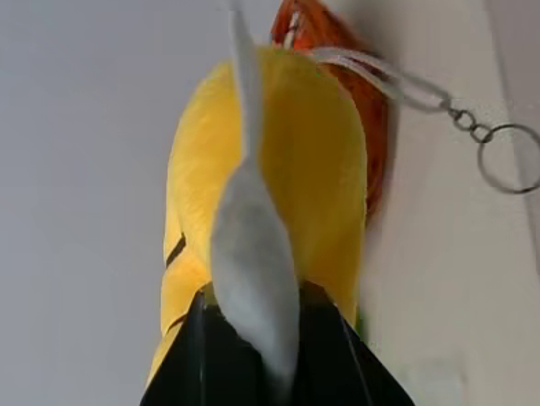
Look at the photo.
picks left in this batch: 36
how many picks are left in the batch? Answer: 36 picks
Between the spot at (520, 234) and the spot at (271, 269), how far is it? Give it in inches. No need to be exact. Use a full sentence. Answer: The real-world distance between the spot at (271, 269) and the spot at (520, 234) is approximately 10 in.
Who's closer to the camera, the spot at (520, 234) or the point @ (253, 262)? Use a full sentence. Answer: Depth-wise, of the spot at (520, 234) and the point @ (253, 262), the nearer is the point @ (253, 262).
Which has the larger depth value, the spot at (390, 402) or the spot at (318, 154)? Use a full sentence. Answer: Comparing how far the spot at (390, 402) and the spot at (318, 154) are from the camera, the farther is the spot at (318, 154).
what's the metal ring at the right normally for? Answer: Holding keys
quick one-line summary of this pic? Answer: A close-up of a yellow plush-looking item at a black gripper, with a blurry white piece in front, a reddish-orange item behind and a corded key ring to the right.
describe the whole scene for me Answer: A soft yellow plush-looking item sits in front of the black gripper jaws, with a long blurry white piece running down over it. Behind it is a reddish-orange item, and a white cord with a short chain and metal ring extends to the right. The background is plain pale grey and off-white.
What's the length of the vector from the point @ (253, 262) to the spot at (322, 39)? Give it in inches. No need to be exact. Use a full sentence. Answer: The real-world distance between the point @ (253, 262) and the spot at (322, 39) is approximately 16 in.
